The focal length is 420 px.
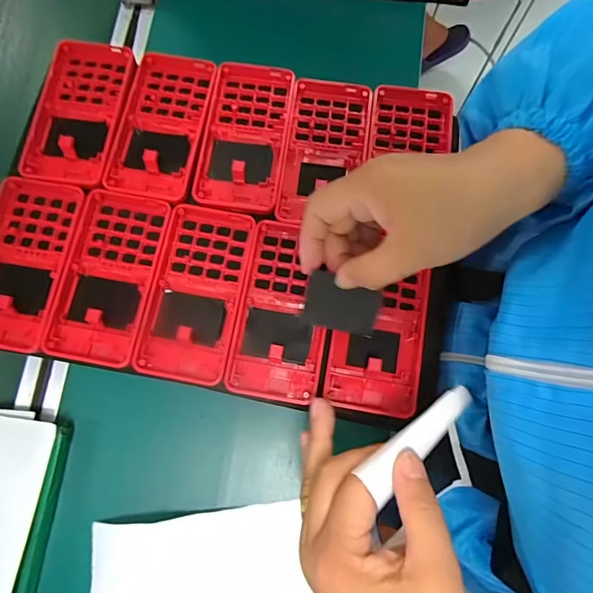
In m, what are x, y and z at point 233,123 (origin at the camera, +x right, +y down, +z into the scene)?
(-0.050, -0.138, 0.332)

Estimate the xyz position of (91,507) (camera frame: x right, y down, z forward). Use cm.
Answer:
(-17.8, 18.3, 36.2)

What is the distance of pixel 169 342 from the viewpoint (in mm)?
290

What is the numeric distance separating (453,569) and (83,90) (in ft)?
1.343

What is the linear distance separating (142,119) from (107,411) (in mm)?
255

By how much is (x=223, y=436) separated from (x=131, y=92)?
30.0 centimetres

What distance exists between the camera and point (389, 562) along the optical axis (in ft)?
0.634

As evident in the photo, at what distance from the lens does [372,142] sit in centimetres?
32.4

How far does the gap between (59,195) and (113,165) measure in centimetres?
4.7

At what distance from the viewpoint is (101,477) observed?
1.193ft

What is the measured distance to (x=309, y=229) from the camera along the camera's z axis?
239 mm

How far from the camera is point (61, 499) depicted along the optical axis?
0.362 m

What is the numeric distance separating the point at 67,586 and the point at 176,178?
1.188 ft

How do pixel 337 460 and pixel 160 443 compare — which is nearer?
pixel 337 460

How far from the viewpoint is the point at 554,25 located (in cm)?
20.6

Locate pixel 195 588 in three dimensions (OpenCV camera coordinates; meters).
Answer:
(-0.086, 0.249, 0.354)

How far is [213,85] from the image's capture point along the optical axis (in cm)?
33.7

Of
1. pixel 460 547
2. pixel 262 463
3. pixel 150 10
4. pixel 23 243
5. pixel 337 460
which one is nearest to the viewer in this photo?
pixel 337 460

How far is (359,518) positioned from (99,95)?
359 millimetres

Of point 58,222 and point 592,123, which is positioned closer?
point 592,123

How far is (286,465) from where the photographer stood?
367mm

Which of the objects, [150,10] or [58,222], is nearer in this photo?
[58,222]

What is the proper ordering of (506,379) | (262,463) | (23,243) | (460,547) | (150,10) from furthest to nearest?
(150,10) → (262,463) → (23,243) → (460,547) → (506,379)
